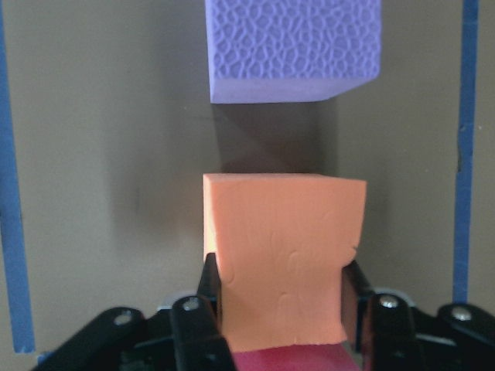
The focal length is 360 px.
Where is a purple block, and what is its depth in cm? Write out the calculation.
Position in the image: (277, 50)
Edges: (208, 51), (380, 51)
Size in pixels = 380 − 208 = 172 px
True size ≈ 6.0 cm
Depth = focal length × true size / size in pixels = 360 × 6.0 / 172 = 12.6 cm
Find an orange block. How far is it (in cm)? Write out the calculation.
Position in the image: (282, 232)
Edges: (217, 262), (348, 262)
Size in pixels = 348 − 217 = 131 px
True size ≈ 5.0 cm
Depth = focal length × true size / size in pixels = 360 × 5.0 / 131 = 13.7 cm
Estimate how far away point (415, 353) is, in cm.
8.0
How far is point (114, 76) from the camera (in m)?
0.17
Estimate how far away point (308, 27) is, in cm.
12.2
